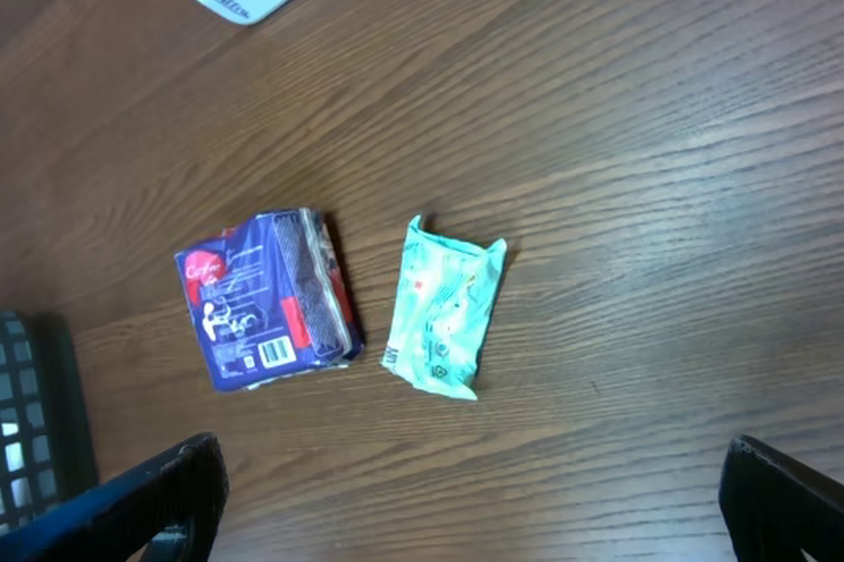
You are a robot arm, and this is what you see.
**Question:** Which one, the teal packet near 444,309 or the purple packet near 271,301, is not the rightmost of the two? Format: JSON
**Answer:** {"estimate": "the purple packet"}

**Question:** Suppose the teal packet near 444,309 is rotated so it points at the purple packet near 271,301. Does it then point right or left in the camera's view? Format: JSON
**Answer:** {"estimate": "left"}

